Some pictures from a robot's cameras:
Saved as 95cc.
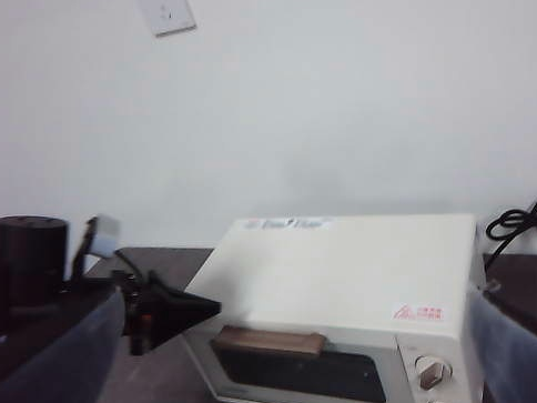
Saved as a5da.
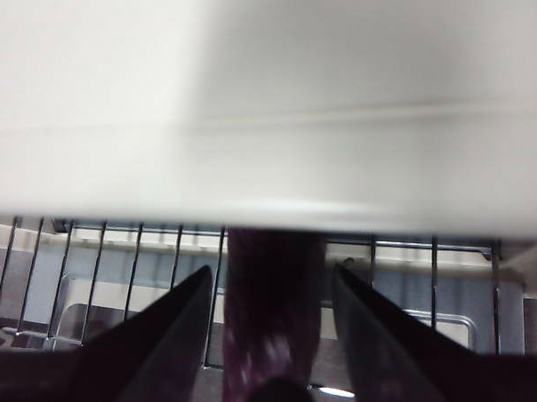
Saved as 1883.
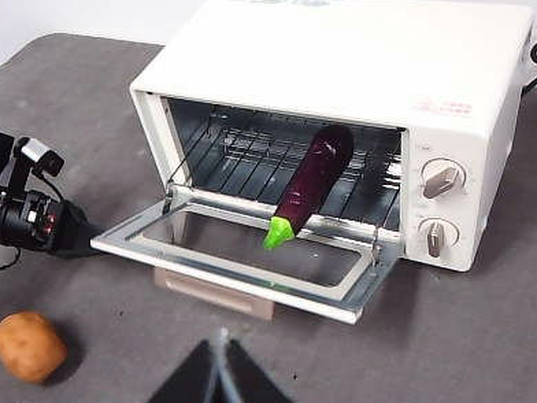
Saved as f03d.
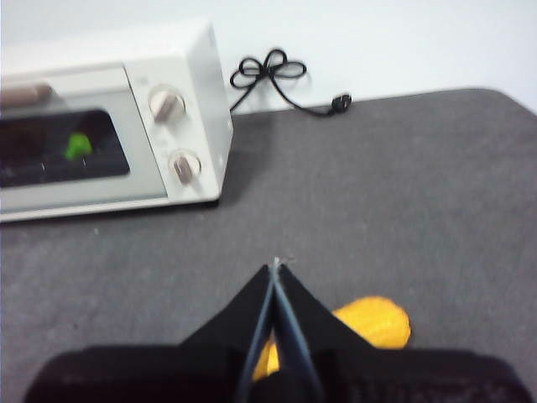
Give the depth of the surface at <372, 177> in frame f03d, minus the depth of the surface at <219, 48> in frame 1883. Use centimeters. -14.5 cm
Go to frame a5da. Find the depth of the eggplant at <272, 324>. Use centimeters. 12.8 cm
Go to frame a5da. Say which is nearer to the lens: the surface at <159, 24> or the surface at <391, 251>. the surface at <159, 24>
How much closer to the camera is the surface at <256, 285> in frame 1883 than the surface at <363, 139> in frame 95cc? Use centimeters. 24.4 cm
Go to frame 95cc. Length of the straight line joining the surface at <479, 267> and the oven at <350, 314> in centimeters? 20.4 cm
